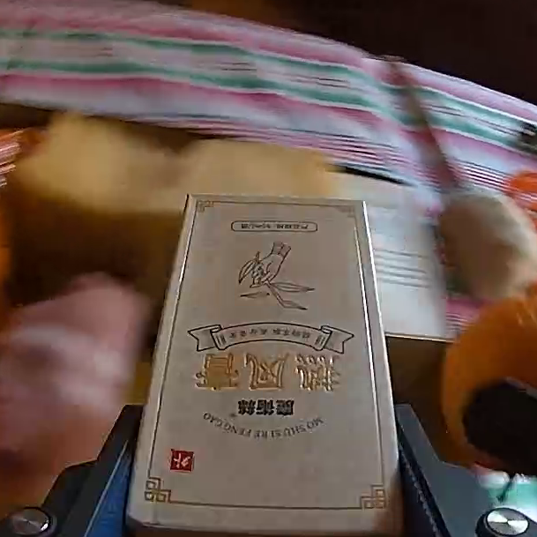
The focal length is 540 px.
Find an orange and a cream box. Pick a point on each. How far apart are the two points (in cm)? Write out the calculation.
Orange: pixel (524, 339), depth ~ 13.2 cm
Cream box: pixel (269, 411), depth ~ 10.3 cm
Offset in the image plane ~ 6.9 cm
Depth offset = 13.2 - 10.3 = 2.9 cm
Total distance = sqrt(offset in the image plane**2 + depth offset**2) = sqrt(6.9**2 + 2.9**2) = 7.5 cm
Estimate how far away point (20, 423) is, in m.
0.161
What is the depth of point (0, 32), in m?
0.361
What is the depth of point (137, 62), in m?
0.373
